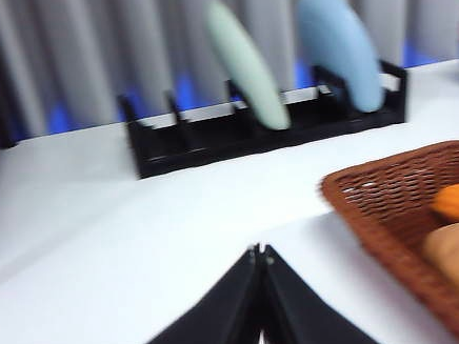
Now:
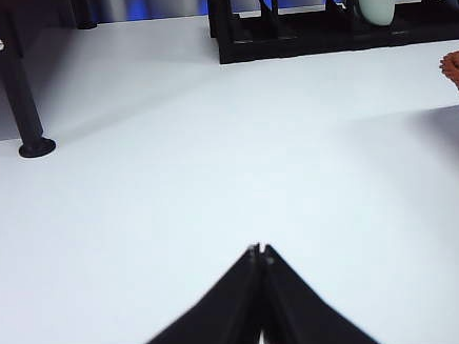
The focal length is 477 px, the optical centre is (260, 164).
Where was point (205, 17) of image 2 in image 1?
[123, 125]
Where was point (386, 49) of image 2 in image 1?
[287, 150]
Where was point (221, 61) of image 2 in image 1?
[139, 175]
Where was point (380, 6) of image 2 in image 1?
[275, 115]
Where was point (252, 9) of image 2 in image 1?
[167, 113]
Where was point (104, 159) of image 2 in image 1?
[30, 302]
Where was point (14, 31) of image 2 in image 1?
out of view
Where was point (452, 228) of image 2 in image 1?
hidden
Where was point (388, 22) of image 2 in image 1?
[285, 127]
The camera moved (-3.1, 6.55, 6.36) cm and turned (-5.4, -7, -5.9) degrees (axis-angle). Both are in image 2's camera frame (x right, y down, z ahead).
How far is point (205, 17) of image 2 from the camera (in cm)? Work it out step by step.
In image 1: (123, 125)
Lens distortion: small
With the camera's turn undone = (123, 125) rotated by (5.4, 7, 5.9) degrees = (190, 70)
Disparity in y = 70 - 17 = 53 px
Pixels from centre = 70 - 164 = -94 px
Depth = (focal length × move down - pixels from centre × move ahead) / disparity = (477 × 6.55 - (-94) × 6.36) / 53 = (3124.35 - (-597.84)) / 53 = 3722.19 / 53 = 70.2 cm
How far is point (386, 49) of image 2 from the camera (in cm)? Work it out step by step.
In image 1: (287, 150)
Lens distortion: small
With the camera's turn undone = (287, 150) rotated by (5.4, 7, 5.9) degrees = (350, 110)
Disparity in y = 110 - 49 = 61 px
Pixels from centre = 110 - 164 = -54 px
Depth = (focal length × move down - pixels from centre × move ahead) / disparity = (477 × 6.55 - (-54) × 6.36) / 61 = (3124.35 - (-343.44)) / 61 = 3467.79 / 61 = 56.8 cm
